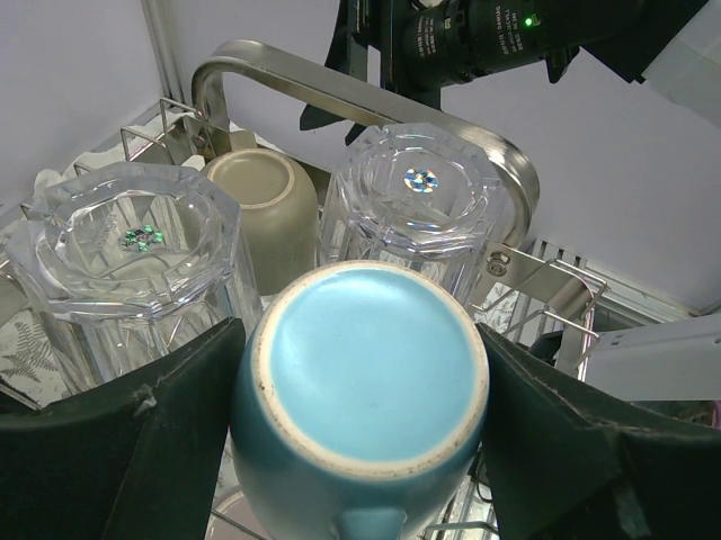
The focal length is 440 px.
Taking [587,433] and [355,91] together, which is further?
[355,91]

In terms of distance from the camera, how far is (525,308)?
0.662 m

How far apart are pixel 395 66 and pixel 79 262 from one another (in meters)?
0.267

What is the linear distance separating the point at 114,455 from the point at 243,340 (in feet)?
0.223

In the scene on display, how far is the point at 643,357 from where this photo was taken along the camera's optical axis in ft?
1.137

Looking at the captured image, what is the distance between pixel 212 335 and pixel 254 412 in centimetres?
3.1

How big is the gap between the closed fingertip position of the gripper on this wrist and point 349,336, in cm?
4.1

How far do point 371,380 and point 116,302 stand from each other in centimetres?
8.1

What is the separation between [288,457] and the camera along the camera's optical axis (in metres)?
0.094

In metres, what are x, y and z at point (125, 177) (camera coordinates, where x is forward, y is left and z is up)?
(0.147, 0.080, 0.034)

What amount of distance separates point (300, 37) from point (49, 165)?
44.1 cm

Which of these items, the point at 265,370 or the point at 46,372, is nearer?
the point at 265,370

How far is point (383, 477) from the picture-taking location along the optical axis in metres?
0.091

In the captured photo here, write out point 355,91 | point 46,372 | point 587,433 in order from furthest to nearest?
point 46,372 > point 355,91 > point 587,433

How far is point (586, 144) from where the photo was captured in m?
0.586

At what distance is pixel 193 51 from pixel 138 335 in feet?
2.615

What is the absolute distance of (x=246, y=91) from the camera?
78.2 cm

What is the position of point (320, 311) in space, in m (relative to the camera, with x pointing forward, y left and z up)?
(0.110, 0.011, -0.009)

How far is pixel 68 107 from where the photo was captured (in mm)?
667

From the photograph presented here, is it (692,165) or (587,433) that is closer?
(587,433)

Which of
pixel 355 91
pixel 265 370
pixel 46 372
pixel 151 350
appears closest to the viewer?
pixel 265 370

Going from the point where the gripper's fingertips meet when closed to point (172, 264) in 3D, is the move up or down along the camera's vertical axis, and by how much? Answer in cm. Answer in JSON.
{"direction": "up", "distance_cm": 2.2}

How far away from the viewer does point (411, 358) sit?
0.351 feet

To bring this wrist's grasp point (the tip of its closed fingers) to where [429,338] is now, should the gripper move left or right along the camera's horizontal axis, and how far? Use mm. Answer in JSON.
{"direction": "right", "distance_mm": 21}

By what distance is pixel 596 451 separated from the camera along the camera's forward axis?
61mm

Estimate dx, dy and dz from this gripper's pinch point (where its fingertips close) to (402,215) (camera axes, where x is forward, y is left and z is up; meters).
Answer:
(0.012, -0.018, 0.041)

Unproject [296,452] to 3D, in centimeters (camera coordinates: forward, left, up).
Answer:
(9.2, 1.4, -3.7)
